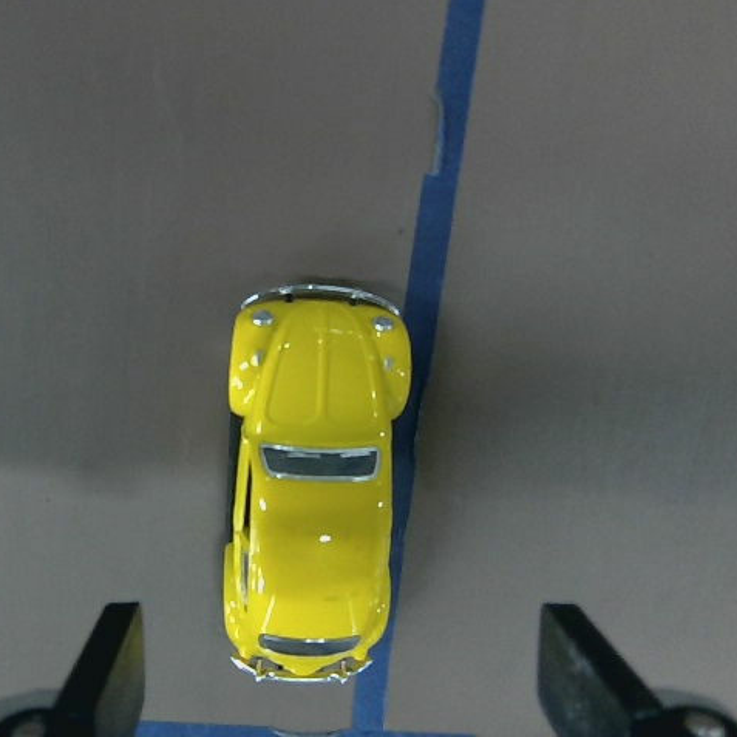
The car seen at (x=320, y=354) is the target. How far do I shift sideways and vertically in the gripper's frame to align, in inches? 0.1 inches left, 2.3 inches up
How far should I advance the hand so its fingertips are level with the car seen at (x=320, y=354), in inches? 1.0 inches
